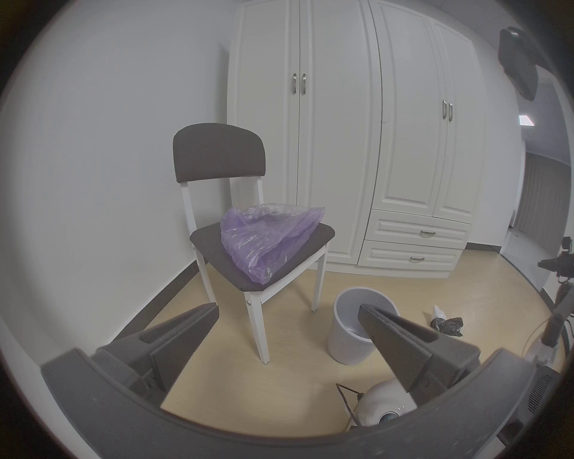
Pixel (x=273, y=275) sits 11.8 inches from the camera.
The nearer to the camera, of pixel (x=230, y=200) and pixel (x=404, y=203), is pixel (x=404, y=203).
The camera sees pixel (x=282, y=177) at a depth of 30.9 inches.
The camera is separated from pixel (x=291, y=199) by 32.6 inches.
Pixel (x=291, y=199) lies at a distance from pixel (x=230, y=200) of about 23.9 inches.
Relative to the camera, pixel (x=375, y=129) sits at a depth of 23.3 inches.
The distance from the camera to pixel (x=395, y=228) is 29.9 inches.
